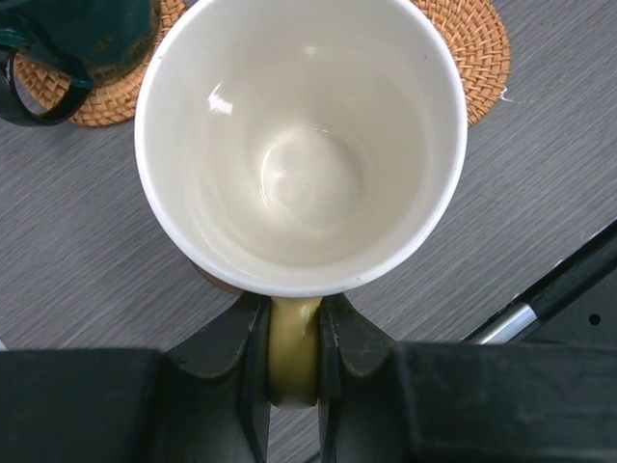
Need depth of pixel (36,39) from the camera. Report lengths in m. Roughly is fine.
=> 0.18
I need to know which is nearer the camera, pixel (408,39) or pixel (76,134).
=> pixel (408,39)
Which is the far one, pixel (308,174) or pixel (24,173)?
=> pixel (24,173)
Give me the depth of pixel (102,94). Report lengths in m. Roughly is fine.
=> 0.24
What's the depth to pixel (196,141), in m? Roughly is fine.
=> 0.12
Measure the straight-line distance from pixel (196,141) to pixel (76,134). Report lengths in m. Roughly is fine.
=> 0.17
